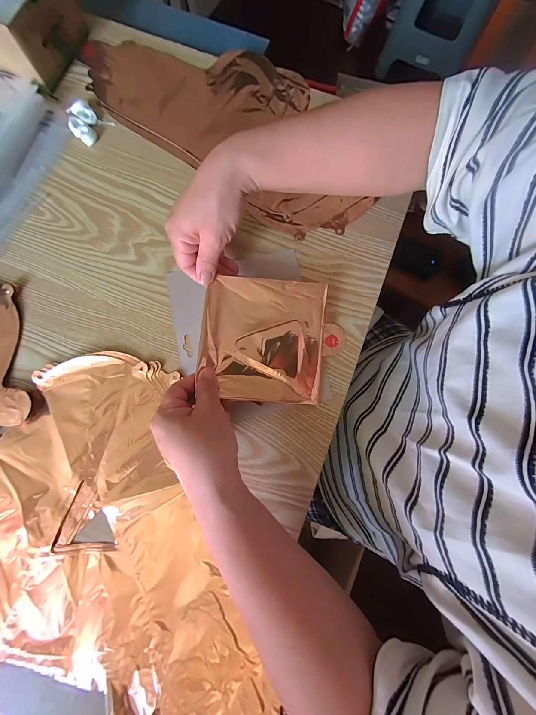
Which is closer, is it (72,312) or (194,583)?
(194,583)

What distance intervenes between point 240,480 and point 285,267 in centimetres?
24.6

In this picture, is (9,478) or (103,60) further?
(103,60)

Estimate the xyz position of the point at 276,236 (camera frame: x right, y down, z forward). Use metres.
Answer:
(0.011, -0.157, 0.357)

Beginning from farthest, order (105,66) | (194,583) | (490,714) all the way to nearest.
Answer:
1. (105,66)
2. (194,583)
3. (490,714)

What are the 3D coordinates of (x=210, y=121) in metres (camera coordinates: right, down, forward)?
(-0.083, -0.338, 0.391)

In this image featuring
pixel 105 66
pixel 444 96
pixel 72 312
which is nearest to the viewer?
pixel 444 96

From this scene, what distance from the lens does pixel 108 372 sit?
1.059ft

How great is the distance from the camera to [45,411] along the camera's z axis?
0.321 metres

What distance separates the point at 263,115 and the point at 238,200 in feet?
0.814

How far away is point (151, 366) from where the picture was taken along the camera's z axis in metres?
0.325

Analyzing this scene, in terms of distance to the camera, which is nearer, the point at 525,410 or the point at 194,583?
the point at 525,410

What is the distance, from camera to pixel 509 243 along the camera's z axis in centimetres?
23.2

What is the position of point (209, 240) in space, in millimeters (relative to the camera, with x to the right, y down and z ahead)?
(-57, -114, 268)

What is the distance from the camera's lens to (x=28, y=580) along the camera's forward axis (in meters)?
0.290

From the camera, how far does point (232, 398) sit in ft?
0.977

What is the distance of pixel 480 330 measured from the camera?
226 millimetres

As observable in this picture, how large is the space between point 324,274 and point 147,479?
0.313 metres

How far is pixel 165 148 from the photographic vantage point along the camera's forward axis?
37.7cm

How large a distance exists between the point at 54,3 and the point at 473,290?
2.049ft

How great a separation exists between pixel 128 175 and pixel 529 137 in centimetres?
42.3

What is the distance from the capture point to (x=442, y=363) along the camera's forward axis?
24.8 cm

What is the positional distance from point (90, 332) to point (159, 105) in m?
0.333
